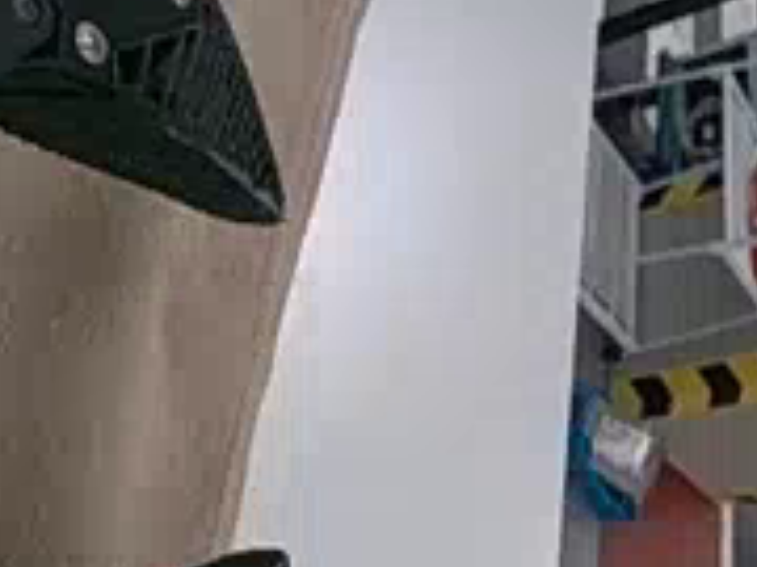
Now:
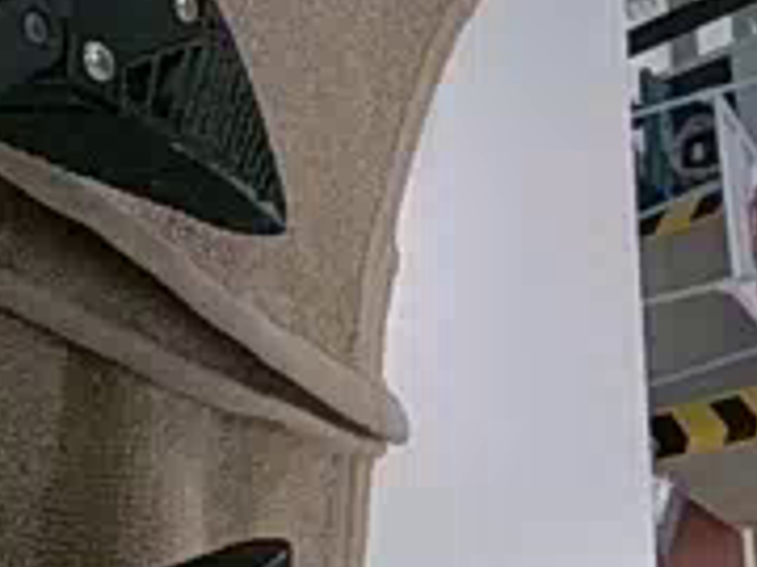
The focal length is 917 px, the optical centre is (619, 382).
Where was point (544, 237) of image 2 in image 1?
[503, 42]
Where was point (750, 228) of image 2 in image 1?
[747, 201]
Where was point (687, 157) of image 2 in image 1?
[697, 135]
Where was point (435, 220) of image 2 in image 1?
out of view
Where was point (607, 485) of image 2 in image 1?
[536, 246]
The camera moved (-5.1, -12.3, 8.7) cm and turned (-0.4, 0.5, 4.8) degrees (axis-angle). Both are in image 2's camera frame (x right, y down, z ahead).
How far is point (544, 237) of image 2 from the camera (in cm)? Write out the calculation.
Same point in image 1: (503, 42)
Lens distortion: small
With the camera's turn undone = (503, 42) rotated by (0.4, -0.5, -4.8) degrees = (466, 46)
Disparity in y = 46 - 237 = -191 px
Pixels from centre = 46 - 382 = -336 px
Depth = (focal length * move down - pixels from centre * move ahead) / disparity = (917 * (-12.3) - (-336) * 8.7) / (-191) = (-11279.1 - (-2923.2)) / (-191) = -8355.9 / (-191) = 43.7 cm
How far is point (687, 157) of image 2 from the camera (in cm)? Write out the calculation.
Same point in image 1: (697, 135)
Lens distortion: small
With the camera's turn undone = (697, 135) rotated by (0.4, -0.5, -4.8) degrees = (668, 123)
Disparity in y = 123 - 157 = -34 px
Pixels from centre = 123 - 382 = -259 px
Depth = (focal length * move down - pixels from centre * move ahead) / disparity = (917 * (-12.3) - (-259) * 8.7) / (-34) = (-11279.1 - (-2253.3)) / (-34) = -9025.8 / (-34) = 265.5 cm
